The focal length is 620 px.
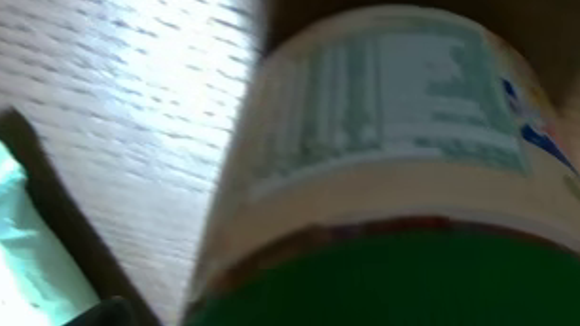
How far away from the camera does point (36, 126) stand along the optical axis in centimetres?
14.4

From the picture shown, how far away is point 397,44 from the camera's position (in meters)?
0.10

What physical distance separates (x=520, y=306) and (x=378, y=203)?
2.0cm

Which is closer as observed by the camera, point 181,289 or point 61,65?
point 61,65

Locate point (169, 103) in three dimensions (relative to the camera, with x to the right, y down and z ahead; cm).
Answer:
(-2.5, -1.3, 13.7)

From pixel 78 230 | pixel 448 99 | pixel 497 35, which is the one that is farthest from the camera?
pixel 78 230

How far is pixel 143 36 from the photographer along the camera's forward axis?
0.13 meters

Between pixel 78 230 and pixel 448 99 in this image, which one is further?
pixel 78 230

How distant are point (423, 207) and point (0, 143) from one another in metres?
0.11

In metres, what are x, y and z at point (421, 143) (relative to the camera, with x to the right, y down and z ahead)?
(0.017, -0.003, 0.079)

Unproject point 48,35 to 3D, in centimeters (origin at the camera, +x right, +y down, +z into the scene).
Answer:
(-4.7, -2.6, 12.9)

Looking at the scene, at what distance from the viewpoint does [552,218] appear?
73mm

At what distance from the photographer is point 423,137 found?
0.262ft

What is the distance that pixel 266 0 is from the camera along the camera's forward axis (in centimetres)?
11.9

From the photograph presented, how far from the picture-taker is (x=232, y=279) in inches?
3.02

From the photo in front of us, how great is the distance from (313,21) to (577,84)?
0.189 ft

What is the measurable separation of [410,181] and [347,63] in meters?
0.03

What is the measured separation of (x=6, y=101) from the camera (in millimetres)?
140

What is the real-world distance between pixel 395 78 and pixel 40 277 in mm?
104

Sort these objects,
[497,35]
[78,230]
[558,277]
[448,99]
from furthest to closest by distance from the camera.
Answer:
[78,230], [497,35], [448,99], [558,277]

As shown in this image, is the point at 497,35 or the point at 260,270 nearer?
the point at 260,270

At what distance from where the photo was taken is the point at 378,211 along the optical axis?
71mm

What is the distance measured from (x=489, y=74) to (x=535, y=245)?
0.04 m
